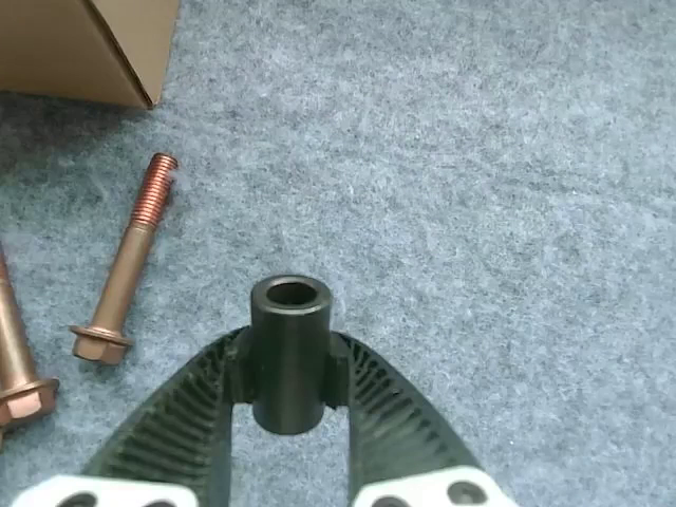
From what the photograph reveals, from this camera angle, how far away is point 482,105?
192mm

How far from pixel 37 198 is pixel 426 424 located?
0.157 metres

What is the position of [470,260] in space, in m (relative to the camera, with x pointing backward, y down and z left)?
(-0.179, 0.006, -0.052)

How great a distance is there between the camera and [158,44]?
175 mm

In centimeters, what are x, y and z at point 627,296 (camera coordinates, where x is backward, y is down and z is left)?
(-17.9, 1.9, -11.0)

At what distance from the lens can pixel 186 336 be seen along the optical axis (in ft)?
0.547

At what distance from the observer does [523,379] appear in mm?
170

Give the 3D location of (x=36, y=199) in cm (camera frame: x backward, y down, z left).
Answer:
(-17.4, -1.6, 10.6)

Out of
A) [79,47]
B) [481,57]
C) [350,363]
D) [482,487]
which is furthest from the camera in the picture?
[481,57]

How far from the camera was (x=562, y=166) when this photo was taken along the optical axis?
0.189 metres

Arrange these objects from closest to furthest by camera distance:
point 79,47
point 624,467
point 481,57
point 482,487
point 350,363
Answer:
point 482,487 < point 350,363 < point 79,47 < point 624,467 < point 481,57

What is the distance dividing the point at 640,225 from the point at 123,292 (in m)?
0.191

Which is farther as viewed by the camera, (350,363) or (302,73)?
(302,73)

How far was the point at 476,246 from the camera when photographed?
0.180 meters

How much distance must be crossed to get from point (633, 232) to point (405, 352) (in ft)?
0.329

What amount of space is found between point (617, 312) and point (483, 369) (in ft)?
0.183

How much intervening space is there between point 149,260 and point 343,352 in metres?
0.091

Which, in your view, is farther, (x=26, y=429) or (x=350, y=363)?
(x=26, y=429)

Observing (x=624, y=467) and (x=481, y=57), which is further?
(x=481, y=57)

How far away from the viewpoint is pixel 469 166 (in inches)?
7.33

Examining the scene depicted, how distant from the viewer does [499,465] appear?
16.4 cm

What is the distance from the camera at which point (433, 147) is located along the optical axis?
18.7 cm

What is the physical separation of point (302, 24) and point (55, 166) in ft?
0.358
